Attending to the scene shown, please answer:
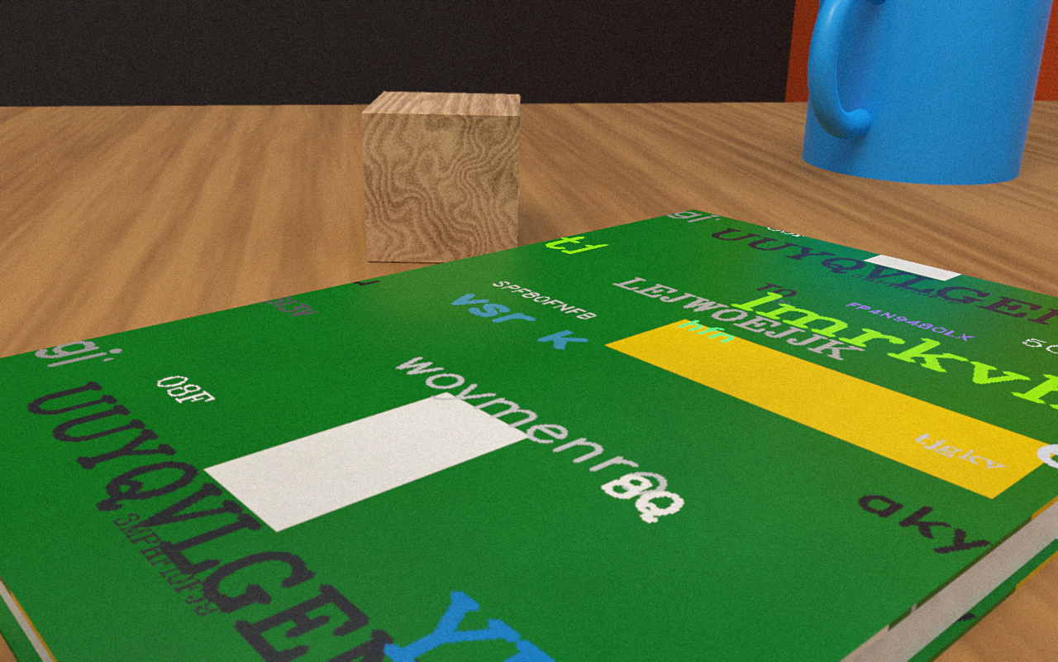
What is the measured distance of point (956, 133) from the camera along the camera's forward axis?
14.84 inches

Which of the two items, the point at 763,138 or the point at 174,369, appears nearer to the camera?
the point at 174,369

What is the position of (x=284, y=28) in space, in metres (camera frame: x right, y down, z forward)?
(-0.662, -0.819, 2.698)

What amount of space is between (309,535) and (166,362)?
0.065 metres

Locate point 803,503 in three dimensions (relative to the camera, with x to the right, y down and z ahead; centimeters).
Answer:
(3.6, 2.2, 13.0)

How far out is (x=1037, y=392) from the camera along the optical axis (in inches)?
6.53

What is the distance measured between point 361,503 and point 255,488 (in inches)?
0.58

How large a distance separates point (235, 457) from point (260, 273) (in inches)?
5.02

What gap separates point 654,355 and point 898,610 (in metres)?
0.076

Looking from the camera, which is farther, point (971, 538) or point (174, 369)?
point (174, 369)

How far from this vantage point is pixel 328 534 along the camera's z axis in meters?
0.120

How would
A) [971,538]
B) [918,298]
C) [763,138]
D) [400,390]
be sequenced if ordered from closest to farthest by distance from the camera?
[971,538]
[400,390]
[918,298]
[763,138]

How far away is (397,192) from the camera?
262mm

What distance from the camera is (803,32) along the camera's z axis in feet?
11.658

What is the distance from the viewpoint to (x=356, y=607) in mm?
107

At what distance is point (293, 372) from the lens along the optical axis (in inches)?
6.58

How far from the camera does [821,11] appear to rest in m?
0.357

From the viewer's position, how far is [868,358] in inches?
7.03

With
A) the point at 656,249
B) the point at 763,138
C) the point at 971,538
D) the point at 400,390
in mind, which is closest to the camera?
the point at 971,538

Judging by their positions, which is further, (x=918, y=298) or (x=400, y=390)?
(x=918, y=298)

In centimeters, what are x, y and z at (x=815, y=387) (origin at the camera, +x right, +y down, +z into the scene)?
(4.8, 0.9, 16.6)

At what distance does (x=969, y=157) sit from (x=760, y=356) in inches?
9.79

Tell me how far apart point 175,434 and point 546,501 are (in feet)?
0.184
